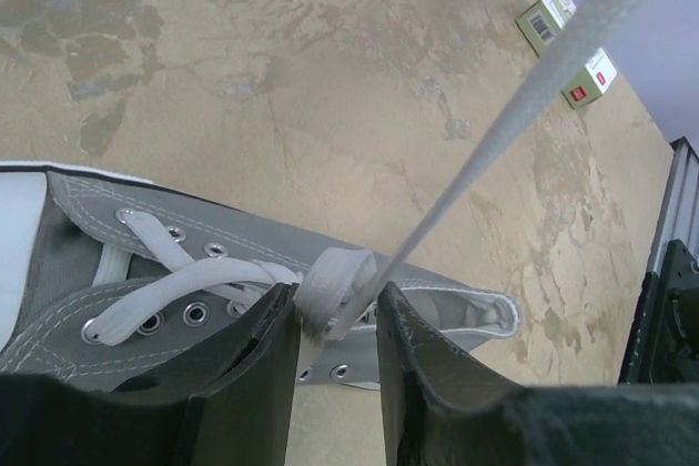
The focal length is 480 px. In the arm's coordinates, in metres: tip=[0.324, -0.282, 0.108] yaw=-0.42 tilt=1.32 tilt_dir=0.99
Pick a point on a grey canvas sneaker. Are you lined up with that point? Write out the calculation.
Grey canvas sneaker: pixel (69, 270)
Going straight down, the gripper lands at: (233, 340)
Gap right in the image ≈ -0.072 m
Gap up in the image ≈ 0.007 m
Image right, in the arm's axes = (cos(yaw), sin(yaw)) = (cos(-0.42), sin(-0.42)) = (0.913, -0.408)
Image up, in the arm's axes = (-sin(yaw), cos(yaw)) = (0.408, 0.913)
Move = gap right × image right + gap up × image up = -0.072 × (0.913, -0.408) + 0.007 × (0.408, 0.913) = (-0.063, 0.036) m
Target = tip + move = (0.324, -0.282) + (-0.063, 0.036) = (0.261, -0.246) m
Distance to move = √((-0.063)² + 0.036²) = 0.073 m
Lined up (within 0.02 m)? 0.073 ≥ 0.02, so no
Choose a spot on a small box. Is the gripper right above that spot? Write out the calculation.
Small box: pixel (543, 20)
Going straight down, the gripper lands at: (233, 340)
Gap right in the image ≈ 0.260 m
Gap up in the image ≈ 0.328 m
Image right, in the arm's axes = (cos(yaw), sin(yaw)) = (cos(-0.42), sin(-0.42)) = (0.913, -0.408)
Image up, in the arm's axes = (-sin(yaw), cos(yaw)) = (0.408, 0.913)
Move = gap right × image right + gap up × image up = 0.260 × (0.913, -0.408) + 0.328 × (0.408, 0.913) = (0.371, 0.193) m
Target = tip + move = (0.324, -0.282) + (0.371, 0.193) = (0.695, -0.089) m
Distance to move = √(0.371² + 0.193²) = 0.418 m
Lined up (within 0.02 m)? 0.418 ≥ 0.02, so no
